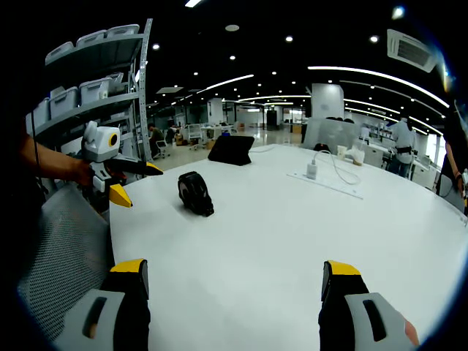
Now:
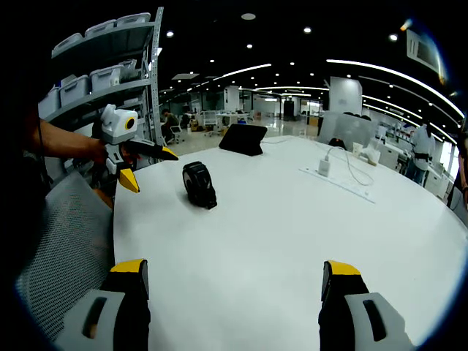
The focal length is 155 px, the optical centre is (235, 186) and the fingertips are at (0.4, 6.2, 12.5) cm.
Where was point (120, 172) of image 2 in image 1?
[109, 187]
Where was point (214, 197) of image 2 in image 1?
[211, 205]
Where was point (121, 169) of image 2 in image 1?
[110, 185]
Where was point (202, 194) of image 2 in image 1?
[199, 203]
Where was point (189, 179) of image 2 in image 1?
[185, 188]
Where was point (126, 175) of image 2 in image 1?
[117, 190]
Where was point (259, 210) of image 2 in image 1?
[255, 214]
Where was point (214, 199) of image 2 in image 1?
[211, 207]
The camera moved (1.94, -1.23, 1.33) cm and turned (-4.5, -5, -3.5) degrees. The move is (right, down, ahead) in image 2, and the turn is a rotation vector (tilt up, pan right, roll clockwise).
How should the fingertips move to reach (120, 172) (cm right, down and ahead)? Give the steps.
Same point in image 1: (109, 187)
Lens distortion: too large to triangulate
Depth by eye ≈ 21.5 cm
Right of the camera ≈ -20.2 cm
Down from the camera ≈ -2.6 cm
Offset = (right, down, depth) − fingertips = (-20.2, -2.6, 21.5) − (0.4, 6.2, 12.5) = (-20.6, -8.8, 9.0) cm
Would closing now pinch that exact spot? no
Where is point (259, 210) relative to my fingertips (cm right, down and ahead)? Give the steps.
Same point in image 1: (255, 214)
Lens distortion: small
Without the rotation = (255, 214) rotated by (4.5, 5, 3.5) degrees = (267, 203)
Shift in x = 267 − 259 = 8 px, too small to triangulate
Depth by eye ≈ 32.2 cm
Right of the camera = (x − centre x) × depth / focal length = (259 − 235) × 32.2 / 155 = 5.0 cm
Down from the camera = (y − centre y) × depth / focal length = (210 − 186) × 32.2 / 155 = 5.0 cm
Offset = (right, down, depth) − fingertips = (5.0, 5.0, 32.2) − (0.4, 6.2, 12.5) = (4.6, -1.2, 19.7) cm
Would closing now pinch that exact spot? no
